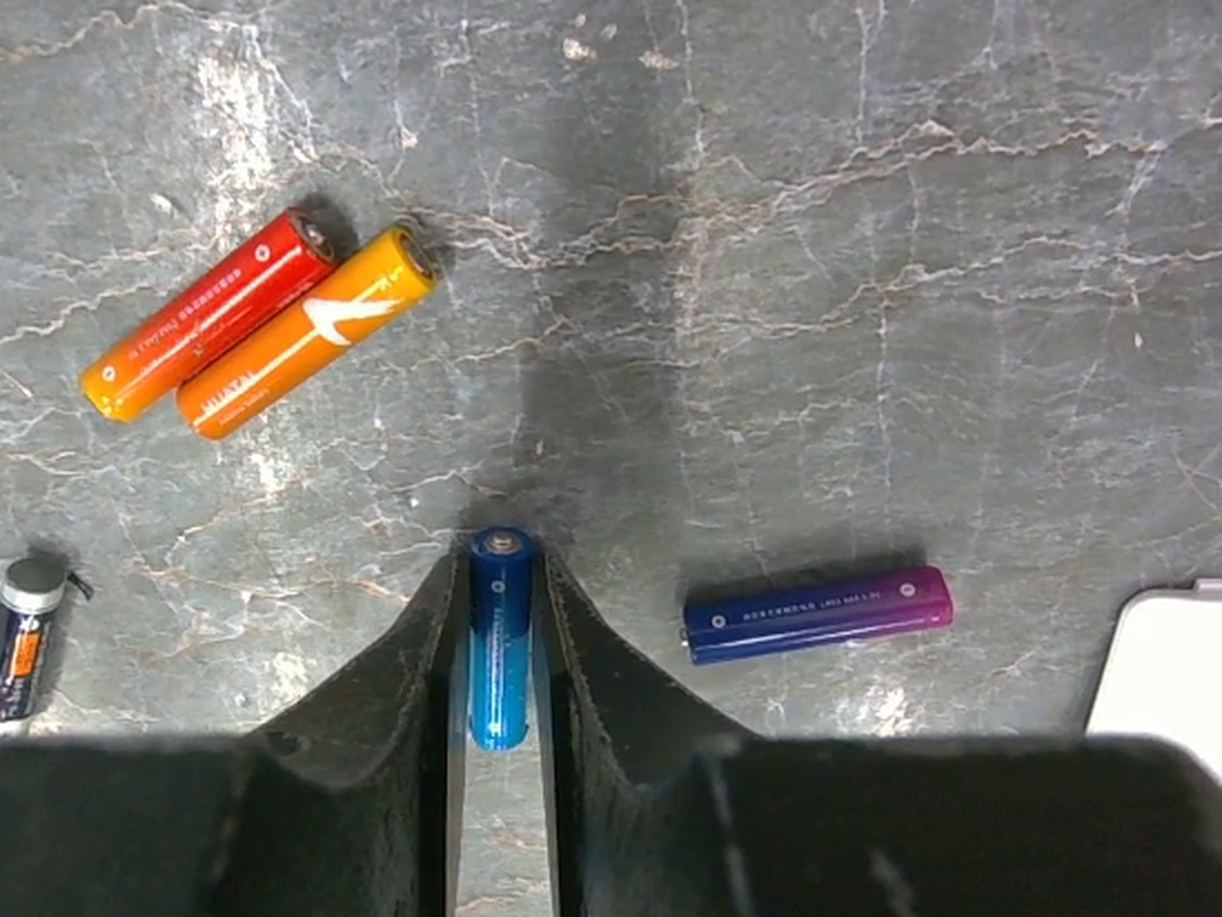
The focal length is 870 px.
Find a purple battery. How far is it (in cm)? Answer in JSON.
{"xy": [907, 599], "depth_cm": 14.1}
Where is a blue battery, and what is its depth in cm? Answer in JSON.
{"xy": [501, 553], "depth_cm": 14.2}
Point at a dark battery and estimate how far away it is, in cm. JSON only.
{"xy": [32, 593], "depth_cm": 14.6}
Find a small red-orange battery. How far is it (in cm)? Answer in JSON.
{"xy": [288, 254], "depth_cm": 11.7}
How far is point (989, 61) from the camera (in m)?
0.11
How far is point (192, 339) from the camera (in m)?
0.12
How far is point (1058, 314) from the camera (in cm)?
12.7
